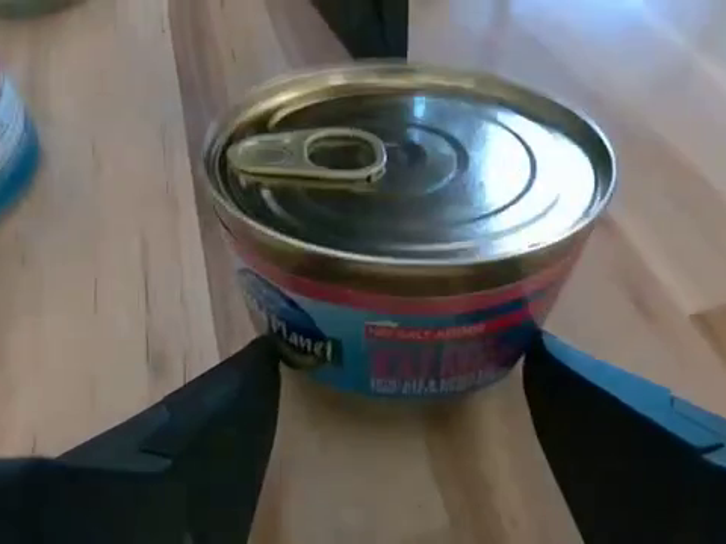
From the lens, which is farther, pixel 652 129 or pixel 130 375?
pixel 652 129

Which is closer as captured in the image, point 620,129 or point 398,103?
point 398,103

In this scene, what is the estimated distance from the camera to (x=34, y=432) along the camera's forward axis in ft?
0.382

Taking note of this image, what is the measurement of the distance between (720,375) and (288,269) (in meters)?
0.123

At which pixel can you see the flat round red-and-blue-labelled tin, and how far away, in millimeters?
(409, 227), 91 millimeters

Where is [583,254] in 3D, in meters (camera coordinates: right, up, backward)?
(0.069, 0.005, -0.154)

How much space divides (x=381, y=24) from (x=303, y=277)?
0.103 meters

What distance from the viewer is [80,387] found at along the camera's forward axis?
12.3 centimetres

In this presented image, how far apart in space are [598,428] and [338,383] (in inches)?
1.95

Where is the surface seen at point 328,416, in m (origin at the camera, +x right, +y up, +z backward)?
(-0.008, -0.036, -0.122)

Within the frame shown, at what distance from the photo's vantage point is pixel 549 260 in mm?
88

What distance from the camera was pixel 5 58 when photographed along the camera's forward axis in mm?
198

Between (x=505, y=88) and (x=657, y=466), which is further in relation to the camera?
(x=505, y=88)

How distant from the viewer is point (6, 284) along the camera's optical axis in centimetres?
13.9

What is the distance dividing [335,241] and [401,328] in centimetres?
2.0

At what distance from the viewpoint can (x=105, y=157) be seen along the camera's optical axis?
16.9 cm

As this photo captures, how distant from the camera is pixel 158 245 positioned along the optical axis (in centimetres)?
14.9

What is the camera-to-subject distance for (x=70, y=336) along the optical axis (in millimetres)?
131
